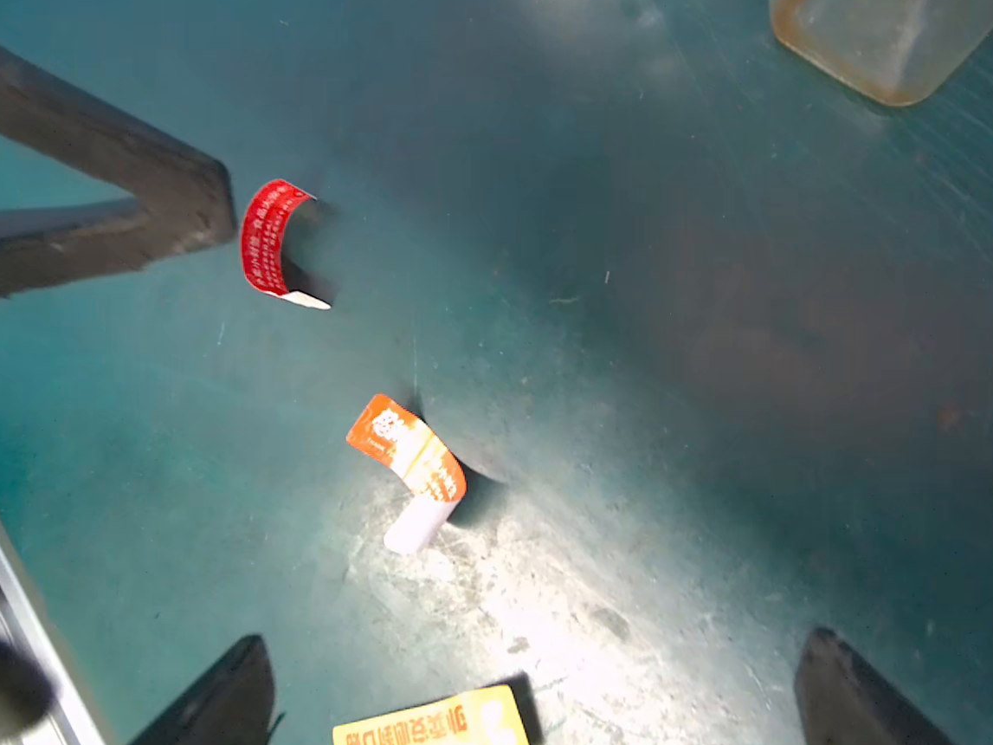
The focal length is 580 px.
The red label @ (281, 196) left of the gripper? yes
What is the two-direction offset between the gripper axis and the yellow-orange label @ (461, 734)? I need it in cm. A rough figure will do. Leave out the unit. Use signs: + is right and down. (-2, 11)
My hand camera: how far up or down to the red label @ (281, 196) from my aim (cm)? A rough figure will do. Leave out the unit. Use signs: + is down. -3
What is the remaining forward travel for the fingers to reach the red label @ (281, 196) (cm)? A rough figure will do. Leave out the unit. 19
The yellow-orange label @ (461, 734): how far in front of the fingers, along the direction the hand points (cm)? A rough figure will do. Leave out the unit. 6
